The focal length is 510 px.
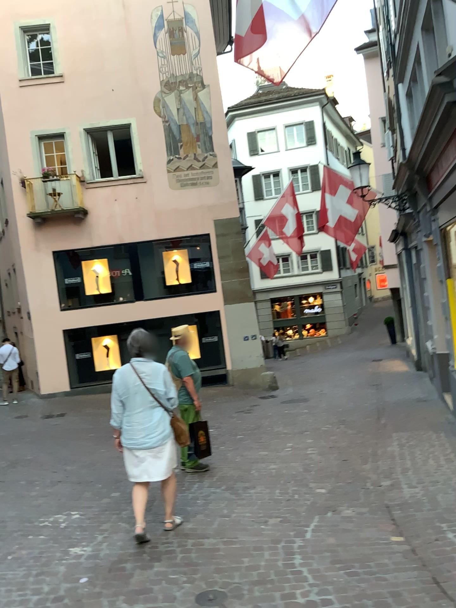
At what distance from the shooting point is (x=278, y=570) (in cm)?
322

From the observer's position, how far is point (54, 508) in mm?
4711

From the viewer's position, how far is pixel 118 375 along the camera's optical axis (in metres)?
3.97

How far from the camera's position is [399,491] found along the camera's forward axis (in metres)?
4.49

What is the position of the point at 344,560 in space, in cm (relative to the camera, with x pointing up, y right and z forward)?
(-170, 76, 327)

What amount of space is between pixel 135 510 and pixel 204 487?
3.70 feet

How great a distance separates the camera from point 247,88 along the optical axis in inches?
187

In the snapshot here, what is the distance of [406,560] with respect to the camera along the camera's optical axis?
10.5 feet

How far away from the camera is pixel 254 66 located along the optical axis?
4.45 m

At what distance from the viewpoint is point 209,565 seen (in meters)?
3.35

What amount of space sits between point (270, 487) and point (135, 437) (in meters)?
1.62

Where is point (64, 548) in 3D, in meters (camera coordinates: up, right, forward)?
(-1.88, -1.22, 3.80)

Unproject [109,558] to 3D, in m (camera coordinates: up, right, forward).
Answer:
(-1.84, -0.83, 3.58)

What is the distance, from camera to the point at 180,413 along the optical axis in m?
4.20
